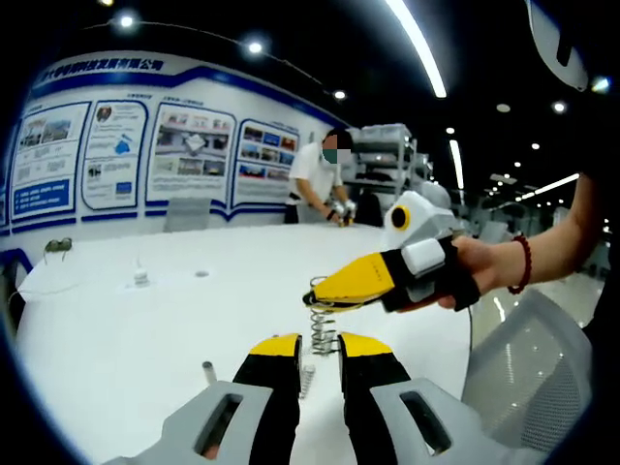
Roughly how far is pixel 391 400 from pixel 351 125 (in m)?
4.33

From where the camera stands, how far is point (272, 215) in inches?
110.72

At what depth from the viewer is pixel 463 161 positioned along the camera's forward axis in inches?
158.15

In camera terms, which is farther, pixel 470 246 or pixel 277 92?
pixel 277 92

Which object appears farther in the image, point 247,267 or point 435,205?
point 247,267

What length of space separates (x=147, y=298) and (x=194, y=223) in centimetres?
149.3

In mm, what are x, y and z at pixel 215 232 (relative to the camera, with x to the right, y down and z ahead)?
(-532, -30, 1005)

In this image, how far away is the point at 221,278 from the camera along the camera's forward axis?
0.48 metres

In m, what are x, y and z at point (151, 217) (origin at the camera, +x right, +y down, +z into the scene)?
(-1.658, -0.205, 1.588)

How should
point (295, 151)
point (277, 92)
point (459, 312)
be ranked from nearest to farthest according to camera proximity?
1. point (459, 312)
2. point (277, 92)
3. point (295, 151)

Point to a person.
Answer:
[320,178]

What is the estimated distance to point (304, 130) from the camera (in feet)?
9.28

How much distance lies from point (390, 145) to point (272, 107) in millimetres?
1646

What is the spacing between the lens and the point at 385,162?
3.62m

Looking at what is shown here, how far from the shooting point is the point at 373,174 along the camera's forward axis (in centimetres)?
243.3

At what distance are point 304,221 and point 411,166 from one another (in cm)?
234.1

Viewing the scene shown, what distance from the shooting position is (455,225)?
17.9 centimetres

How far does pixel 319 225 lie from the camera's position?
161.9cm
